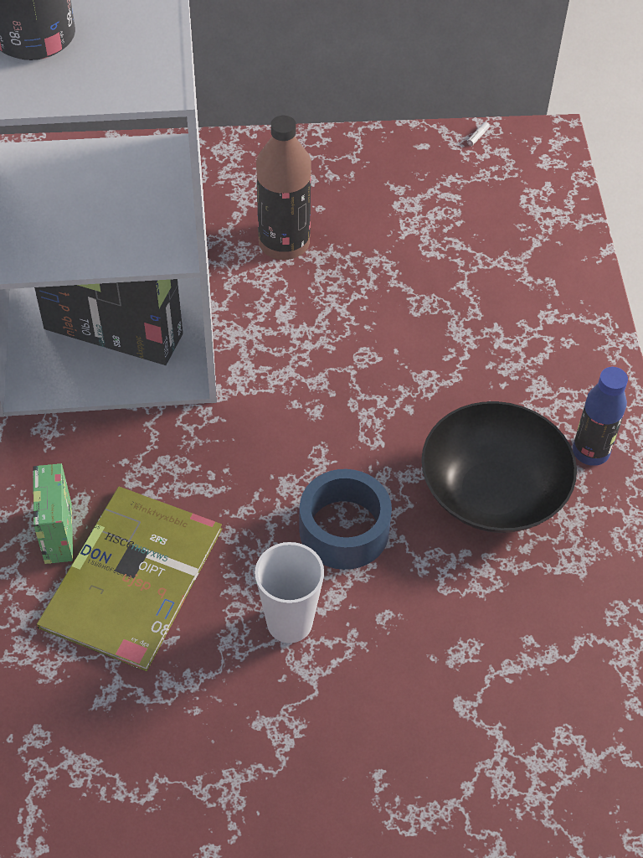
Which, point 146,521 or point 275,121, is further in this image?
point 275,121

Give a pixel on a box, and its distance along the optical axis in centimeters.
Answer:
(53, 514), 144.8 centimeters

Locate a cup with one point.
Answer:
(289,581)

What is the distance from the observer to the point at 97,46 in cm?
131.7

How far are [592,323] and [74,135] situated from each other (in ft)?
2.472

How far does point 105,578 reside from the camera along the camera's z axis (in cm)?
148.8

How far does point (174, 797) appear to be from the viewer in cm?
136.0

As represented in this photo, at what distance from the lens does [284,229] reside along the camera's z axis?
1.726 metres

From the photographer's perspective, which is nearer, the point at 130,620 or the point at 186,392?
the point at 130,620

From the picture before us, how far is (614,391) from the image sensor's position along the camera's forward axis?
1.492 m

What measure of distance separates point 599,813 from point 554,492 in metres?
0.361

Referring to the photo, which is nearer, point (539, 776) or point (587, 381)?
point (539, 776)

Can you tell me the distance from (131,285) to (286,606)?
16.72 inches

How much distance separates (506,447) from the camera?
1.595 metres

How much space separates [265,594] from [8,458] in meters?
0.398

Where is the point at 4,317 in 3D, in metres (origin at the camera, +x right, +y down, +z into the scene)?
(-0.384, -0.136, 1.671)

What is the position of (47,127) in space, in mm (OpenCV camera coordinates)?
(-426, -467, 2139)

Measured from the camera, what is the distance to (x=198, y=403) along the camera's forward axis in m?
1.638

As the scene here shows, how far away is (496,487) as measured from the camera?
1.572 m
